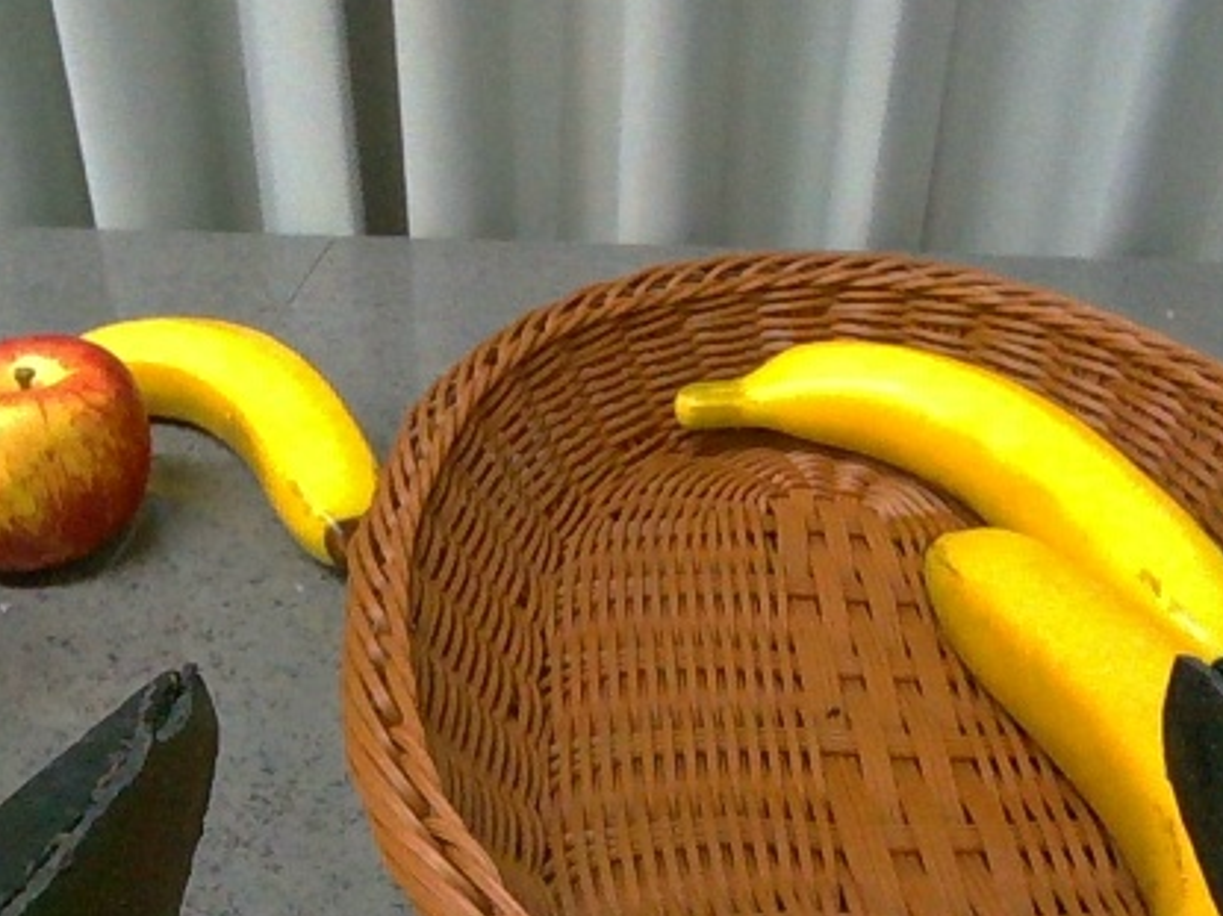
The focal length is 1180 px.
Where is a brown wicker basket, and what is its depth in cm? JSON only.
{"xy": [711, 820], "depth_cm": 27.6}
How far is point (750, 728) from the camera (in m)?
0.302
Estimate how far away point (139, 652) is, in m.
0.341
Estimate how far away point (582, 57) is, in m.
0.623
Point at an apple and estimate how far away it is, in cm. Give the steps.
Position in the image: (30, 428)
Opposite edges: (1, 343), (57, 566)
Apparent size = √((57 - 1)² + (566 - 343)²) = 230 px
Real size ≈ 7.2 cm
Distance = focal length · real size / apparent size = 1180 · 7.2 / 230 = 36.9 cm
